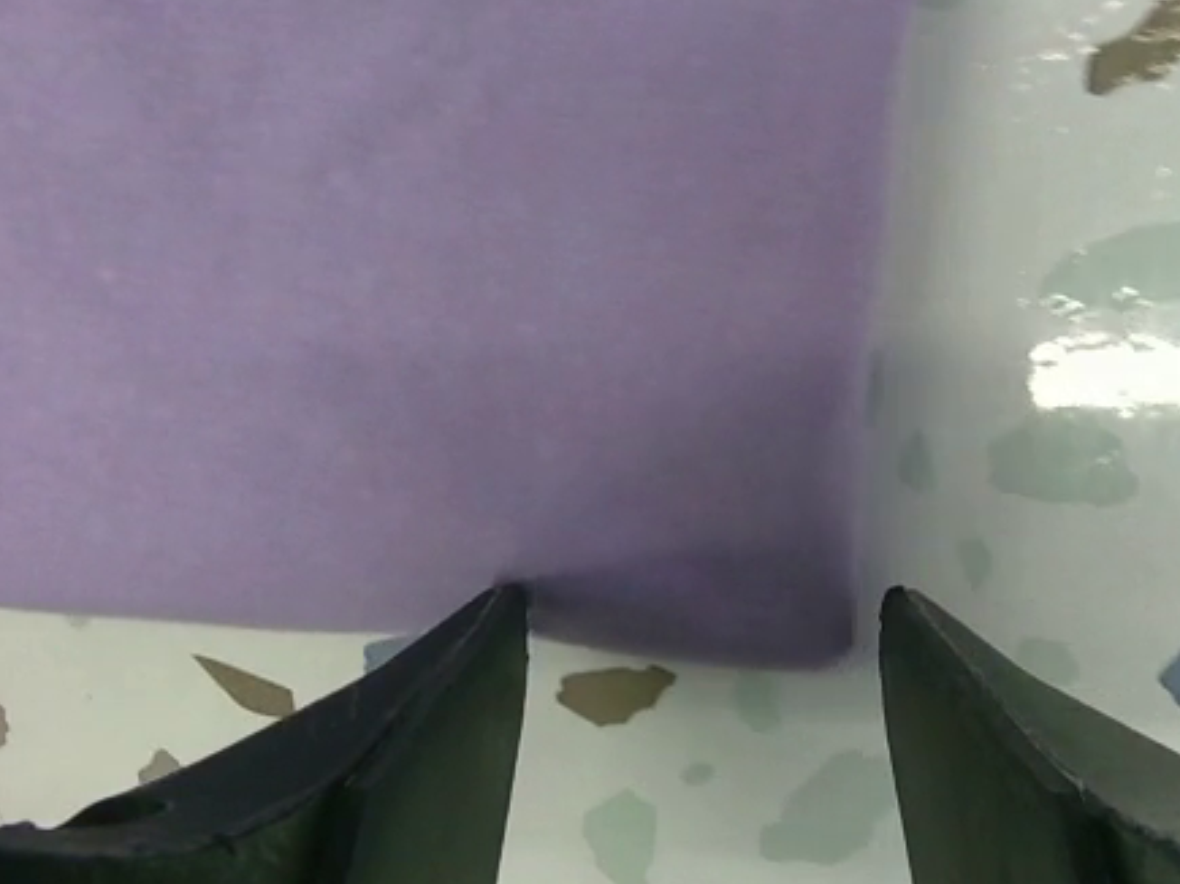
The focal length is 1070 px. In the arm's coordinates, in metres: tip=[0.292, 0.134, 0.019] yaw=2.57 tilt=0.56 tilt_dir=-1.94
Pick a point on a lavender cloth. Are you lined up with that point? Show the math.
Lavender cloth: pixel (354, 215)
Where the gripper would land: (700, 616)
Gap right in the image ≈ -0.042 m
Gap up in the image ≈ 0.055 m
Image right, in the arm's axes = (cos(yaw), sin(yaw)) = (cos(2.57), sin(2.57)) = (-0.841, 0.541)
Image up, in the arm's axes = (-sin(yaw), cos(yaw)) = (-0.541, -0.841)
Move = gap right · image right + gap up · image up = -0.042 · (-0.841, 0.541) + 0.055 · (-0.541, -0.841) = (0.006, -0.069) m
New position = tip + move = (0.292, 0.134) + (0.006, -0.069) = (0.298, 0.065) m
Distance to move = √(0.006² + (-0.069)²) = 0.069 m
Lined up (within 0.02 m)? 0.069 ≥ 0.02, so no
